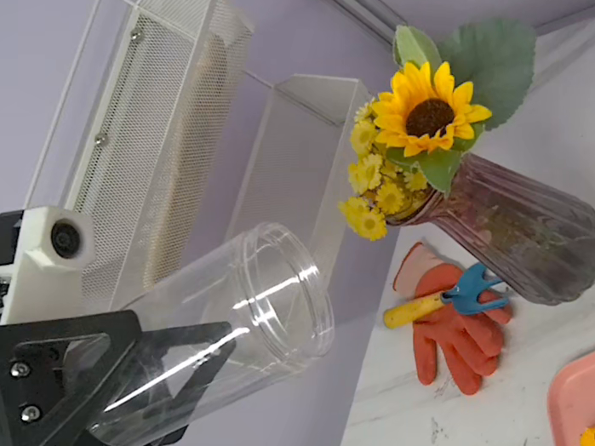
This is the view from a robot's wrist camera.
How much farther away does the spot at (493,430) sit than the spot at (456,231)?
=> About 3.2 inches.
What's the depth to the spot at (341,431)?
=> About 32.5 inches.
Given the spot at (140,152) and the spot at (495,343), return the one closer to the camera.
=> The spot at (495,343).
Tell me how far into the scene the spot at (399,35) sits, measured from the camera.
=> About 16.3 inches.
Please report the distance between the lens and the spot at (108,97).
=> About 26.6 inches.
